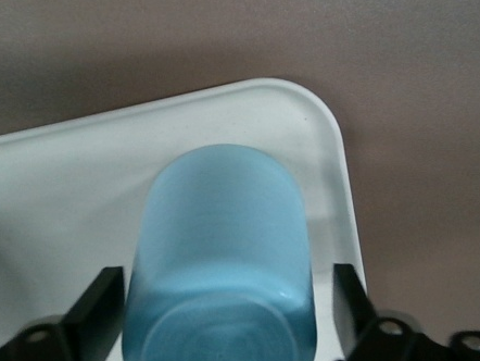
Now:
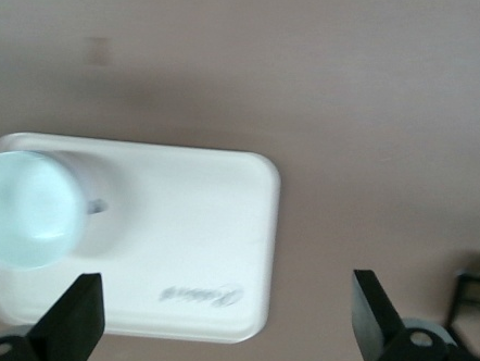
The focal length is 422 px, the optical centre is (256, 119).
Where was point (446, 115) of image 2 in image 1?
out of view
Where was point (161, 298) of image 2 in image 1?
out of view
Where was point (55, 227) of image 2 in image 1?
out of view
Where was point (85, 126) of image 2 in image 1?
out of view
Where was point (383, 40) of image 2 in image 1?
out of view
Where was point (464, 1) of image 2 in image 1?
out of view
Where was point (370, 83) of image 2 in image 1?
out of view
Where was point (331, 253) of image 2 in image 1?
out of view
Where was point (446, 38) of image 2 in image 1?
out of view
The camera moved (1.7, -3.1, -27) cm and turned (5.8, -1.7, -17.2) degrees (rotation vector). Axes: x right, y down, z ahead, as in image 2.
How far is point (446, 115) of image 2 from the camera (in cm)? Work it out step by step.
Same point in image 1: out of view, so can't triangulate
Estimated depth: about 45.0 cm
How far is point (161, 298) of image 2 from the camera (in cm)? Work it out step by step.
Same point in image 1: out of view, so can't triangulate
Estimated depth: about 47.9 cm
